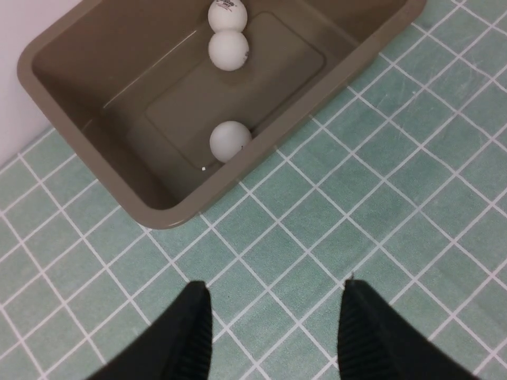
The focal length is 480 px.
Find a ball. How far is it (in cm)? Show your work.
Pixel: (230, 136)
Endpoints: (212, 152), (243, 125)
Span in the image = sqrt((243 - 212)**2 + (152 - 125)**2) = 41 px
Physical span ~ 3.7 cm
Depth = focal length * physical span / span in the image = 480 * 3.7 / 41 = 43.3 cm
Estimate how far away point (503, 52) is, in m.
0.456
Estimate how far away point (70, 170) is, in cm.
47.8
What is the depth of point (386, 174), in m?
0.428
